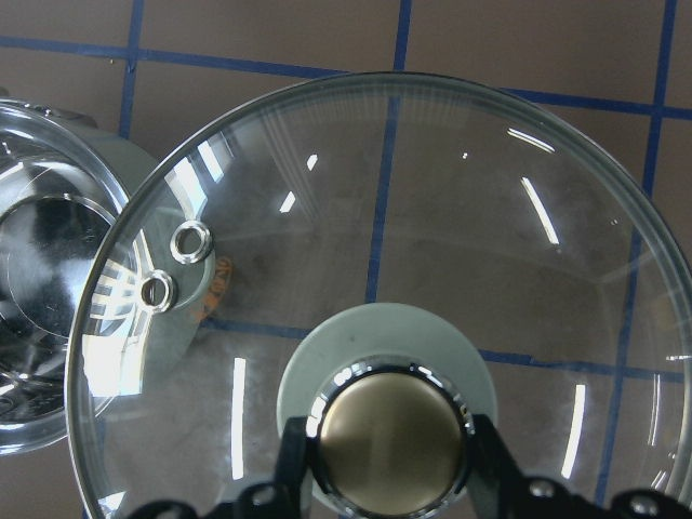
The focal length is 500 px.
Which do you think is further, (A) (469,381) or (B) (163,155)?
(B) (163,155)

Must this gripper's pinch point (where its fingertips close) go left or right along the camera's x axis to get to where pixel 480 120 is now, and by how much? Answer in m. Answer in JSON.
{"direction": "right", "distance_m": 0.044}

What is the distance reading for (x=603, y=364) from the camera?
16.33 inches

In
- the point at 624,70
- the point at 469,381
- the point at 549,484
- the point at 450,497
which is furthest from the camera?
the point at 624,70

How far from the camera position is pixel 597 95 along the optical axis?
44.5 centimetres

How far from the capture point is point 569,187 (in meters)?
0.218

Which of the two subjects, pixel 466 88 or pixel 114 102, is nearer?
pixel 466 88

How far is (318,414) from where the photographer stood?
144 millimetres

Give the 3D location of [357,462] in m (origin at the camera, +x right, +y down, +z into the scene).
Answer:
(0.001, 0.057, 0.138)

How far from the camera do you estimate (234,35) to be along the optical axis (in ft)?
1.474

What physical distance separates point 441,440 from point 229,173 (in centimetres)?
14.2

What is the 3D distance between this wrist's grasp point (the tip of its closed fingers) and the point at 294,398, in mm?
34

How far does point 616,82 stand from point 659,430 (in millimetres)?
347

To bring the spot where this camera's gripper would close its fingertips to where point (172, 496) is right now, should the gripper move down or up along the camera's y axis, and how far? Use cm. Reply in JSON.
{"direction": "down", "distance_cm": 4.4}

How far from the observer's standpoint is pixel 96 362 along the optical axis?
21.3 cm

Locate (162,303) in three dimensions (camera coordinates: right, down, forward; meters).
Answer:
(-0.085, 0.021, 0.223)

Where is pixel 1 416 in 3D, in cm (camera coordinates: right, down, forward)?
(-25.8, 11.8, 36.5)

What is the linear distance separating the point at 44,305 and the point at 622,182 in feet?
1.409

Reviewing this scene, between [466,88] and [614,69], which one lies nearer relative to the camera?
[466,88]

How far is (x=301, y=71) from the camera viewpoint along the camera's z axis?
1.474 feet

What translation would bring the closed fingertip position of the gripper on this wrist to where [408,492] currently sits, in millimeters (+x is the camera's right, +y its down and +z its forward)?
(4, 4, -24)

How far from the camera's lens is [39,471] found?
47.2 cm

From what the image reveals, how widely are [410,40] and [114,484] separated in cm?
40.4

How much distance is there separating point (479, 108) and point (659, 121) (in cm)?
32.7

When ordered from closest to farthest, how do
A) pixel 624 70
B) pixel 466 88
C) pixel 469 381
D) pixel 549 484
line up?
pixel 549 484 < pixel 469 381 < pixel 466 88 < pixel 624 70

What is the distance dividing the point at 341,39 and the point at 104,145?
22.5 cm

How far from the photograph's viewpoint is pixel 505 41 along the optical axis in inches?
17.51
